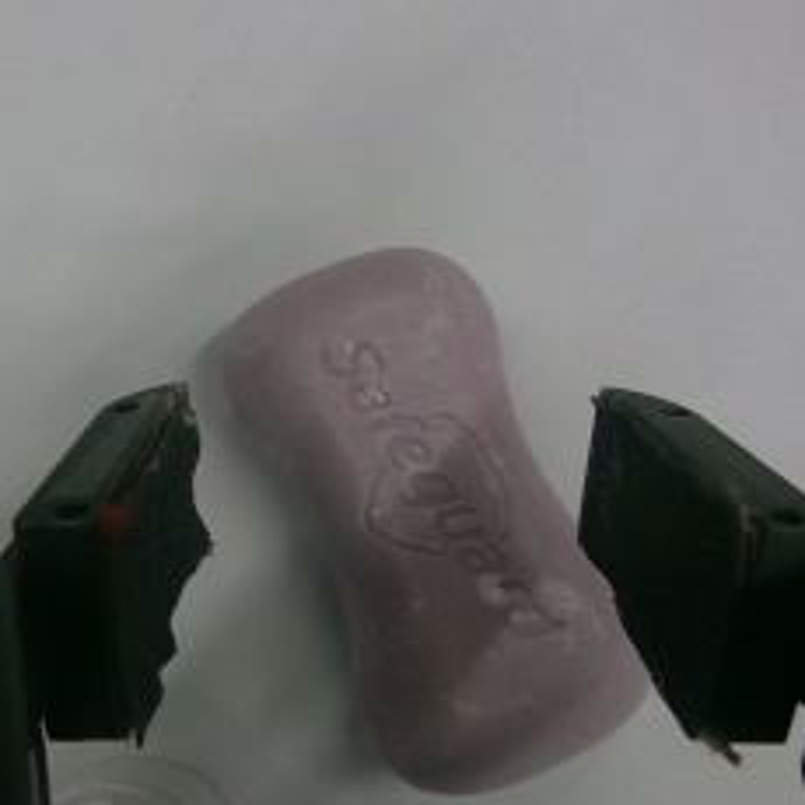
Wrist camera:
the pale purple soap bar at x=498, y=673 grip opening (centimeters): 3.7
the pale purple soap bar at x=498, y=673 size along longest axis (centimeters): 8.8
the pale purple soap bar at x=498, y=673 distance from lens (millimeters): 115
